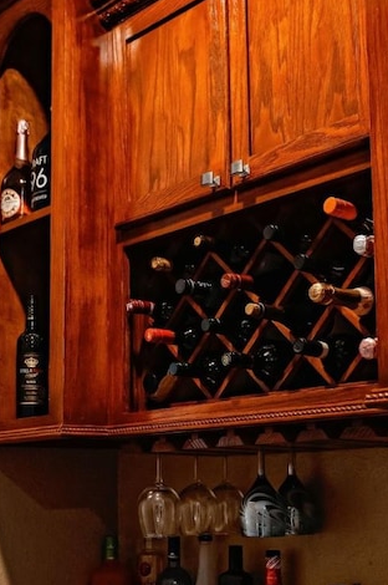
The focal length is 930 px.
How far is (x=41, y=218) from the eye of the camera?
2253mm

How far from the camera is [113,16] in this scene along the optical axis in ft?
7.37

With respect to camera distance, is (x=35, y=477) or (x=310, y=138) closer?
(x=310, y=138)

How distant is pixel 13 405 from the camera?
90.2 inches

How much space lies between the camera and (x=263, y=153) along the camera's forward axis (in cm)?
183

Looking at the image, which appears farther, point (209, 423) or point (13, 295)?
point (13, 295)

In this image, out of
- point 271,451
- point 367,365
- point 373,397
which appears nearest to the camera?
point 373,397

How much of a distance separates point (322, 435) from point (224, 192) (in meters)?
0.54

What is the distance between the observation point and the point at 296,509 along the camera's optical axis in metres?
1.91

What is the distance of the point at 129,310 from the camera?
209 cm

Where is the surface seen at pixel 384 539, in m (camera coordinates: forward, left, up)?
(1.89, -0.39, -0.51)

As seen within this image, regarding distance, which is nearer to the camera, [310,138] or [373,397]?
[373,397]

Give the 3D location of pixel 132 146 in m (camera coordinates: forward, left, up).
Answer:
(2.16, 0.14, 0.34)

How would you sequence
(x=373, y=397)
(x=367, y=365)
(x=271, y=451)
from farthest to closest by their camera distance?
1. (x=271, y=451)
2. (x=367, y=365)
3. (x=373, y=397)

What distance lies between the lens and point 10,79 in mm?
2461

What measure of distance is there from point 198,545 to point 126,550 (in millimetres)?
302

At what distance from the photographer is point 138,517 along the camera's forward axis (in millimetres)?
2347

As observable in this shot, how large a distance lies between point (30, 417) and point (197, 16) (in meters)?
0.98

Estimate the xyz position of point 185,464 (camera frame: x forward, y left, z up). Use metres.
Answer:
(2.39, 0.02, -0.45)

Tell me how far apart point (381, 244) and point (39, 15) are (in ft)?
4.13

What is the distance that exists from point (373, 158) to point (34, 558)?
1422 millimetres

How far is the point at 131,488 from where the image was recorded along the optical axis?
2.53 metres

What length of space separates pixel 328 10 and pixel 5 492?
4.58ft
